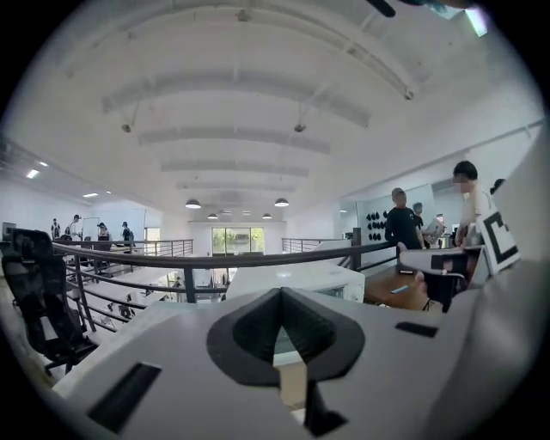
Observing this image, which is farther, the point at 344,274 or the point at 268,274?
the point at 268,274

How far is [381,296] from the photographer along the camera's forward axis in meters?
0.633

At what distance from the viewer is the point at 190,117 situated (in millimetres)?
2099

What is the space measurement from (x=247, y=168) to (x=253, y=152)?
2.548ft

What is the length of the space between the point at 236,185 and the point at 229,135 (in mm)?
2541

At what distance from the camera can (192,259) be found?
751 millimetres

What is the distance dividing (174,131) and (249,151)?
2170 millimetres

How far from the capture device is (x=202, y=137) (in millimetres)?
2647

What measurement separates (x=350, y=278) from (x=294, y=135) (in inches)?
142.92

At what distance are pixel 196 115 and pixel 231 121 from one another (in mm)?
814

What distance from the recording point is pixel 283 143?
3.257m

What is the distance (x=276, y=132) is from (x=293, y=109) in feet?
2.718

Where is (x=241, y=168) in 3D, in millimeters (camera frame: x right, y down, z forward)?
(-1244, -1844, 4331)

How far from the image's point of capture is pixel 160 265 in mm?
670

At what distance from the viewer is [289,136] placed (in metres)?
3.106

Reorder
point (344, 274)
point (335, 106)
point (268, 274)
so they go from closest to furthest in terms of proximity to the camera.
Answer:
point (344, 274)
point (268, 274)
point (335, 106)

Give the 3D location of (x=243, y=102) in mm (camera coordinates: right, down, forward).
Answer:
(-664, -2360, 2010)

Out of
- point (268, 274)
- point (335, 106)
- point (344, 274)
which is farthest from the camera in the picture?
point (335, 106)

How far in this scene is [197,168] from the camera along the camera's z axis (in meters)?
3.917

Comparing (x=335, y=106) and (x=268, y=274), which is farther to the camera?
(x=335, y=106)

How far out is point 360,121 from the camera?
81.45 inches

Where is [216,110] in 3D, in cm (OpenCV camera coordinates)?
(-126.5, -233.4, 209.6)
